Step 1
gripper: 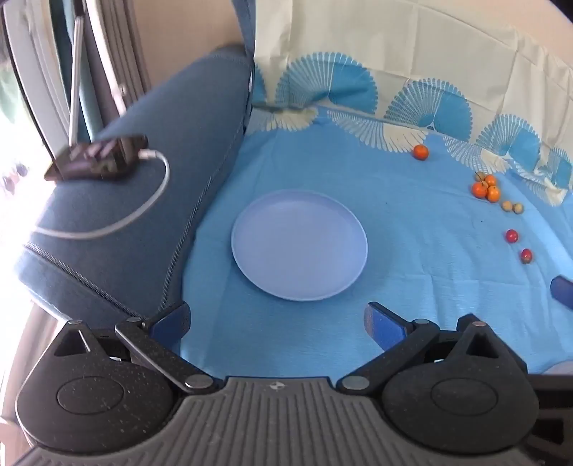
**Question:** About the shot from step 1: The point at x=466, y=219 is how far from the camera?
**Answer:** I'd estimate 44.5 centimetres.

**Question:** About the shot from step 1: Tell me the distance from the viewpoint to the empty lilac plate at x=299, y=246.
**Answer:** The depth is 39.8 centimetres.

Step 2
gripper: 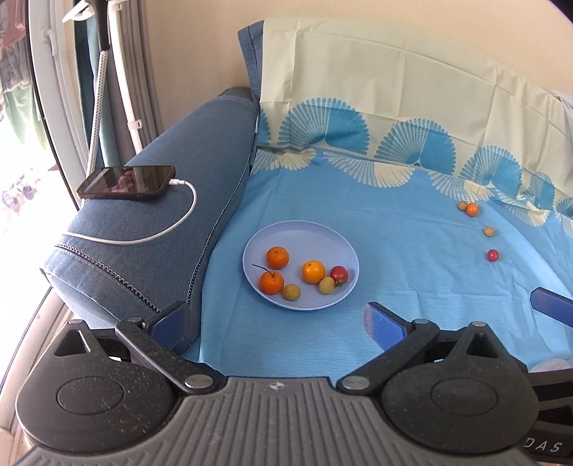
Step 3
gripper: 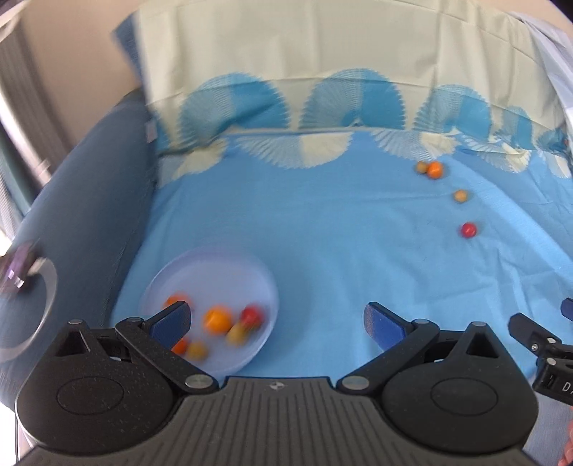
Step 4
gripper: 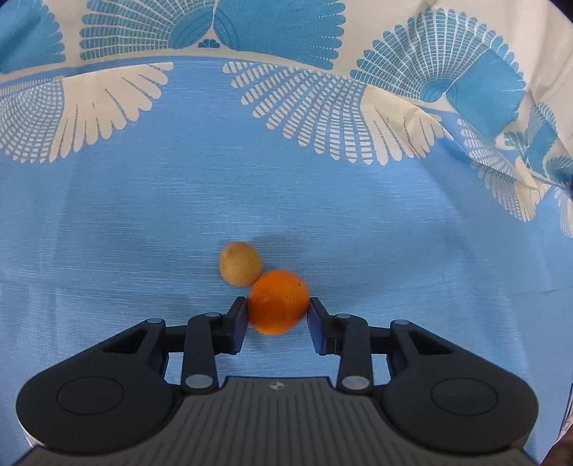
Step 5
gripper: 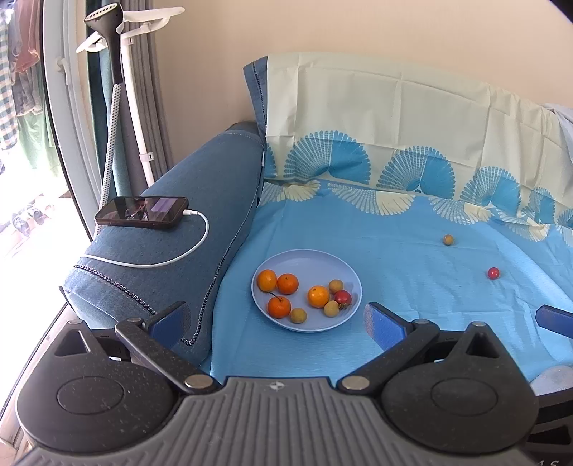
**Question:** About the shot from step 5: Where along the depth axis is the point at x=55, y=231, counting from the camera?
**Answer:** About 108.1 centimetres from the camera.

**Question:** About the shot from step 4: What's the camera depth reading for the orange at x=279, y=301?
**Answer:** About 13.4 centimetres.

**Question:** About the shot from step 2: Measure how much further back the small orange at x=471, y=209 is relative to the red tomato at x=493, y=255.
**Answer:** Something like 10.1 centimetres.

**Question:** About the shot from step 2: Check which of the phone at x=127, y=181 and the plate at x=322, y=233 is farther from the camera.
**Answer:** The plate is further.

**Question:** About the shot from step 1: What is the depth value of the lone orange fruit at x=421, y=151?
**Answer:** About 53.7 centimetres.

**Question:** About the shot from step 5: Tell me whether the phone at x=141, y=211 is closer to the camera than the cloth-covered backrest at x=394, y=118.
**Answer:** yes

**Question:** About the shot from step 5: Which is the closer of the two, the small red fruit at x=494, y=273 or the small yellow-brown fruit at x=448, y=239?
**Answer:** The small red fruit is closer.

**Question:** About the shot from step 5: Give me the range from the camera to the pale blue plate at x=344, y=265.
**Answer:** It's 51.1 centimetres away.

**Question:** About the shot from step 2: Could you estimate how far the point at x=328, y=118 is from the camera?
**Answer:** Roughly 68.0 centimetres from the viewpoint.

